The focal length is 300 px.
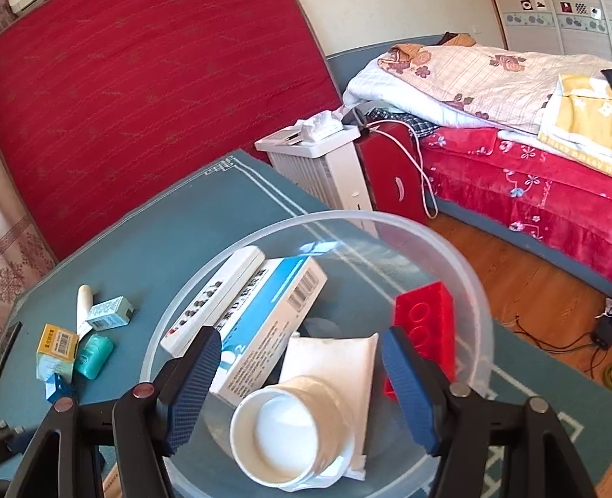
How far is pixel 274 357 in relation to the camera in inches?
6.70

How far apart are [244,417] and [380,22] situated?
2442 mm

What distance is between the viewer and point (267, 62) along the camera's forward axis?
1.286 m

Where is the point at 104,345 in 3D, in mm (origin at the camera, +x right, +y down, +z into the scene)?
(-214, 103, 249)

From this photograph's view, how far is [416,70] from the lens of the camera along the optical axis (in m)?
1.217

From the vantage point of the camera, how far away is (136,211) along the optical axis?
606mm

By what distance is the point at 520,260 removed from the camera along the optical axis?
96.5 cm

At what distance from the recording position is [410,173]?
1167 mm

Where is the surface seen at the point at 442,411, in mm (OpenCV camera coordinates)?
(36, 43, 64)

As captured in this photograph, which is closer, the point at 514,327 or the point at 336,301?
the point at 336,301

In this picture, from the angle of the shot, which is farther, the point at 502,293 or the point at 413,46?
the point at 413,46

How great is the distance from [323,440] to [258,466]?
1.56 inches

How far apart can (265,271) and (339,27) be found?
2047mm

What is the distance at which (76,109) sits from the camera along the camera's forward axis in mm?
907

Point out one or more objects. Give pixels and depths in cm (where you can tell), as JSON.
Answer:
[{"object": "bed", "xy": [547, 195], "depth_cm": 78.5}, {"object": "red block", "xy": [427, 325], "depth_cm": 14.9}, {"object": "clear bowl", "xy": [475, 291]}, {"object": "white cup", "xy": [287, 436], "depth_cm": 12.1}, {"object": "red mattress", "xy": [152, 69], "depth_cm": 103.5}]

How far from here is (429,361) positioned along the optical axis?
8.6cm

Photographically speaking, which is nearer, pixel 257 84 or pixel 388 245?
pixel 388 245

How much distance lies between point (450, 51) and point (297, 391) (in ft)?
5.431
